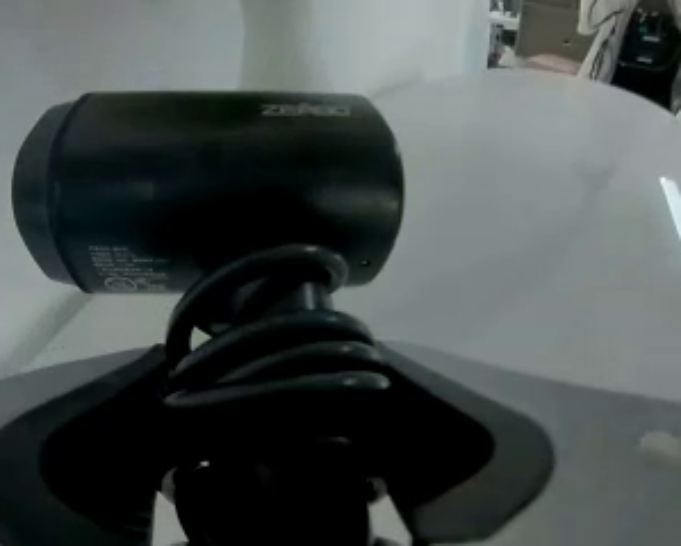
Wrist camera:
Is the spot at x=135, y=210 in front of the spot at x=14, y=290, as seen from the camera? yep
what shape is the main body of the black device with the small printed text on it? a cylinder lying sideways
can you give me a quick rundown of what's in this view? a black device with a black cord coiled beneath it sits in front of the camera, above the dark jaws of a gripper. behind it is a smooth white surface, with some clutter in the top right corner.
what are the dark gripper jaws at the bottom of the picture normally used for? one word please gripping
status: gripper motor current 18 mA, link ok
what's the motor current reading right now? the gripper motor current is 18 mA.
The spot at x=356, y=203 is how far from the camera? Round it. 0.11 m
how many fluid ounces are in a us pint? 16 fluid ounces
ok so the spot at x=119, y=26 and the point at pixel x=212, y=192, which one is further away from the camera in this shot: the spot at x=119, y=26
